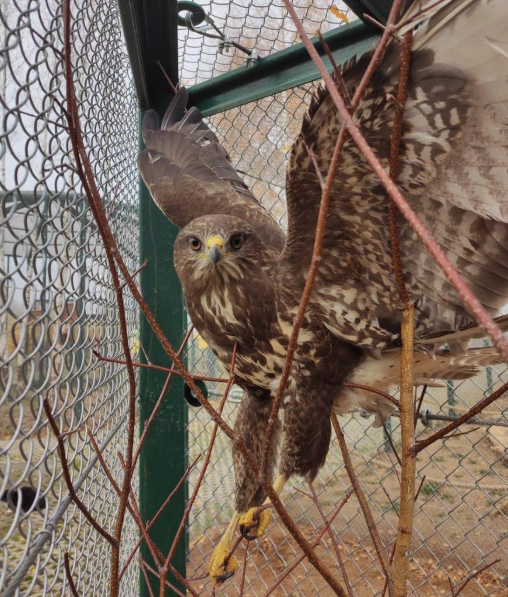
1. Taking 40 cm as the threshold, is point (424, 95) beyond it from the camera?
yes
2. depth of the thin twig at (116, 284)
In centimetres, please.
about 45.1 cm
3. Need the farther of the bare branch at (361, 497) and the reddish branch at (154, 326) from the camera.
the bare branch
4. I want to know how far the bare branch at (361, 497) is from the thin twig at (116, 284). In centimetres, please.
about 30.0 cm
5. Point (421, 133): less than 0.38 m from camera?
no
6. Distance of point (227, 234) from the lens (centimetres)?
about 83.7 cm
